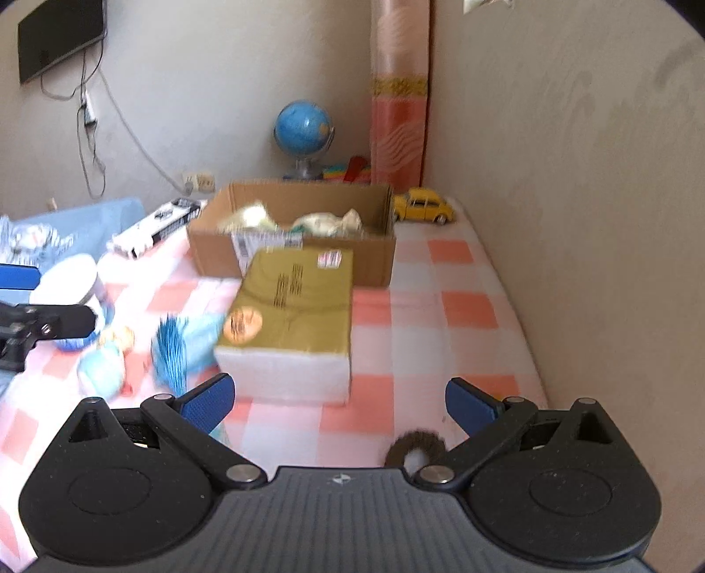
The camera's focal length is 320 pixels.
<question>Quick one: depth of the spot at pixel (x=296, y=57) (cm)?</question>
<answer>97.5</answer>
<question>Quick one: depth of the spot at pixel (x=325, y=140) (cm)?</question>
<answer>105.3</answer>
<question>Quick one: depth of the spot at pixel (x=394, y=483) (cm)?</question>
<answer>5.4</answer>
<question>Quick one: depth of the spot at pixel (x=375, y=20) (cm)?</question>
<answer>60.1</answer>
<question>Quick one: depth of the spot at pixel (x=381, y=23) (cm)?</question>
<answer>58.8</answer>
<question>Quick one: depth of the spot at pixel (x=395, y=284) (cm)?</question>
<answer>35.9</answer>
